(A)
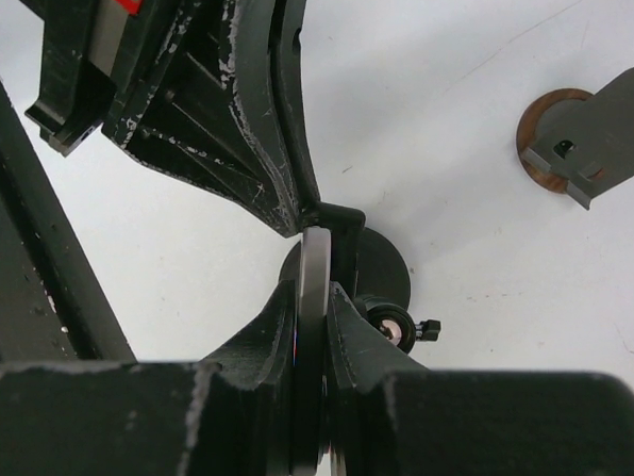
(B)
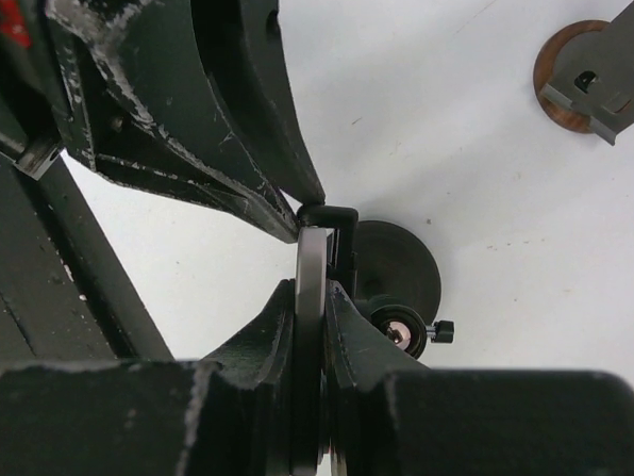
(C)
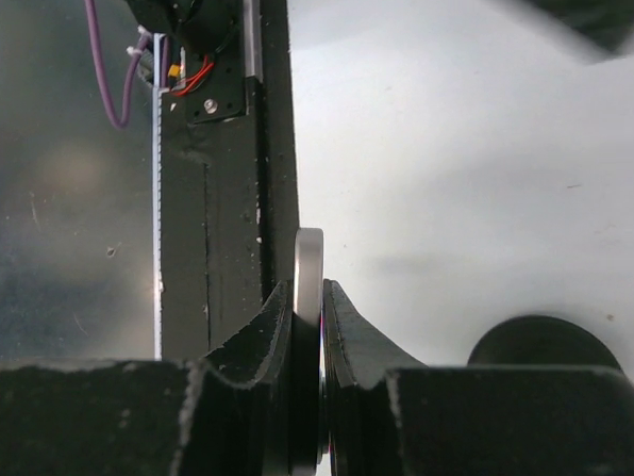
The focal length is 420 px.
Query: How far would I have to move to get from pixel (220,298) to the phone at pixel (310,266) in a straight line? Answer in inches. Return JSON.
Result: {"result_in": 12.6}
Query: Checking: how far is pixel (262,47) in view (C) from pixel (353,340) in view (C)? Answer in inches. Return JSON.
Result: {"result_in": 17.0}
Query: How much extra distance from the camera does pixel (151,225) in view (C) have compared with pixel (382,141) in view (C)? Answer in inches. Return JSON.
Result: {"result_in": 2.8}
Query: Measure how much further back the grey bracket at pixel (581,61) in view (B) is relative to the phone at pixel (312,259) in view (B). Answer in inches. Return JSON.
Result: {"result_in": 7.2}
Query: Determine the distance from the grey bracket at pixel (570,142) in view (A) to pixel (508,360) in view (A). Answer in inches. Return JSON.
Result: {"result_in": 7.5}
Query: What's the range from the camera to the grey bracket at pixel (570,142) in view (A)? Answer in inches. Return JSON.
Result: {"result_in": 12.8}
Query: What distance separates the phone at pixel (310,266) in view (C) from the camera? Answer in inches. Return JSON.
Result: {"result_in": 4.6}
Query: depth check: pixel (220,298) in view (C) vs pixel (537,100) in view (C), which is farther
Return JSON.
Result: {"result": "pixel (220,298) in view (C)"}
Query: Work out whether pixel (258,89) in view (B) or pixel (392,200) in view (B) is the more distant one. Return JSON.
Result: {"result": "pixel (392,200) in view (B)"}
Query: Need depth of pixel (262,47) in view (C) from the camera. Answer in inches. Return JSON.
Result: {"result_in": 17.7}
